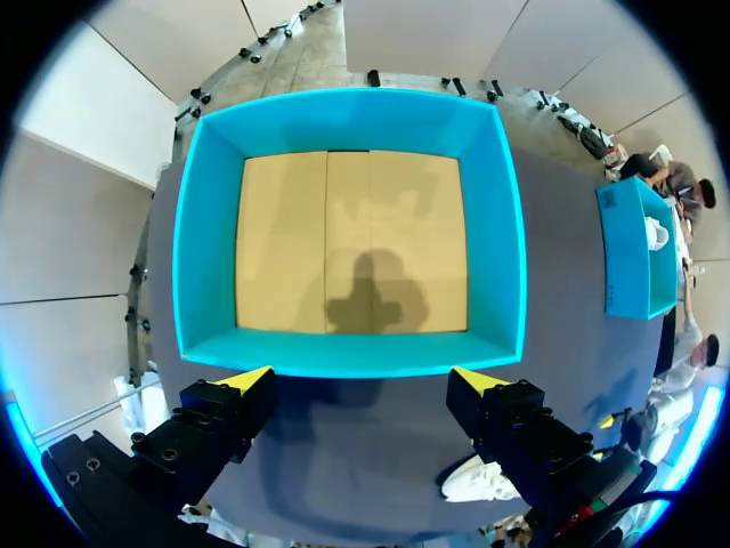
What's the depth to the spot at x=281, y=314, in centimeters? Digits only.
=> 34.0
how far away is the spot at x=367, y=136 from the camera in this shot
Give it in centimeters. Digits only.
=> 30.3
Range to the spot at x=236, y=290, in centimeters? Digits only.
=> 34.0
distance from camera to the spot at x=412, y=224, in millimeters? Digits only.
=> 342
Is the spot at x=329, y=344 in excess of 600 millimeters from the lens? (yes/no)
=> No.
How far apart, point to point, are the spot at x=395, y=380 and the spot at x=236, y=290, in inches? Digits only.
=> 11.1
